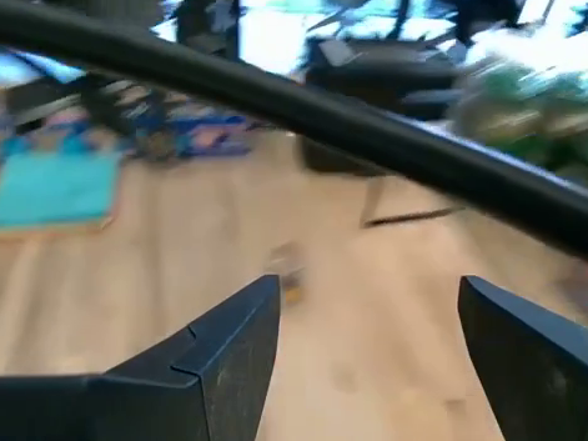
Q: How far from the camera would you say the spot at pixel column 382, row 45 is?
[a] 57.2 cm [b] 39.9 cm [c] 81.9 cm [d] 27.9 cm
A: a
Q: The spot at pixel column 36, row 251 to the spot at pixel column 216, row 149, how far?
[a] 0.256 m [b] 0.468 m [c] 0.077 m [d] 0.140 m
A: a
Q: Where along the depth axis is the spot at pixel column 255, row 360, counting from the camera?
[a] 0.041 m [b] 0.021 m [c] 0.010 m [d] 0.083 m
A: d
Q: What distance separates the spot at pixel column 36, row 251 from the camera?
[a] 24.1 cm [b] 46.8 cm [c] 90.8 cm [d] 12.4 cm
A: b
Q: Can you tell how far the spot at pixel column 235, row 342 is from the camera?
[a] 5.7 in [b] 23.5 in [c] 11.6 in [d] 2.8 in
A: d
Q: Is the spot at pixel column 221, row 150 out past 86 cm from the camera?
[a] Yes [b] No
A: b
